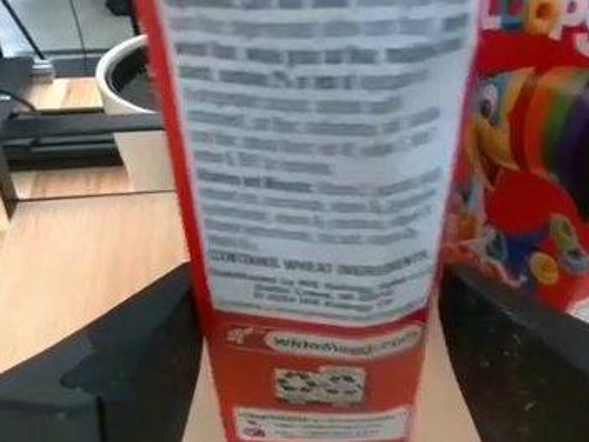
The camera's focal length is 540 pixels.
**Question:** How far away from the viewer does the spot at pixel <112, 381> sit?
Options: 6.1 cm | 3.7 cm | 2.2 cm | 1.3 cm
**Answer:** 6.1 cm

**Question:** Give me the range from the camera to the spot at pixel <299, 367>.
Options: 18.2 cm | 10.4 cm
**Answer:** 10.4 cm

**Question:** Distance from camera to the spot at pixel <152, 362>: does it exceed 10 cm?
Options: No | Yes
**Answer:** No

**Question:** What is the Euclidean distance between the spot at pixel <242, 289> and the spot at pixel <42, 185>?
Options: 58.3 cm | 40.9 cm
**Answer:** 40.9 cm

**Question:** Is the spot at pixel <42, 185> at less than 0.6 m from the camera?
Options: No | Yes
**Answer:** Yes

